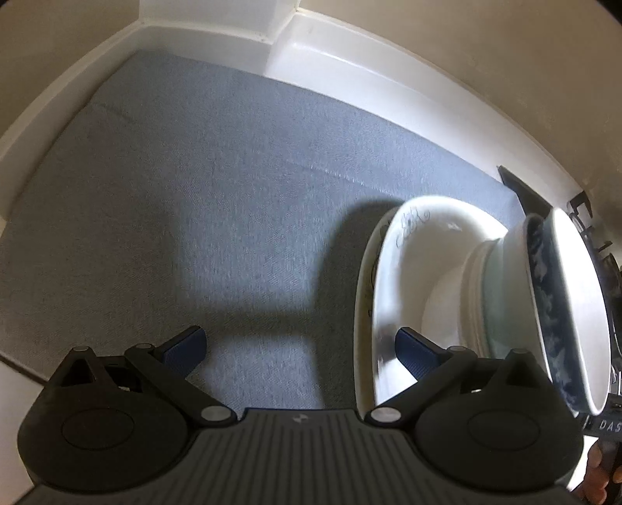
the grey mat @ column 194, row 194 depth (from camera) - 18.0 centimetres.
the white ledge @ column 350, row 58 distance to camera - 32.4 centimetres.
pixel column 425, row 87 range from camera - 34.0 centimetres.
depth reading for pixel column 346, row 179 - 22.3 centimetres.
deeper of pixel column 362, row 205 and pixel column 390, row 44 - Pixel column 390, row 44.
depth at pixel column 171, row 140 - 19.1 centimetres.
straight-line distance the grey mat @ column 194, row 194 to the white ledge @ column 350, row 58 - 30.4 centimetres.
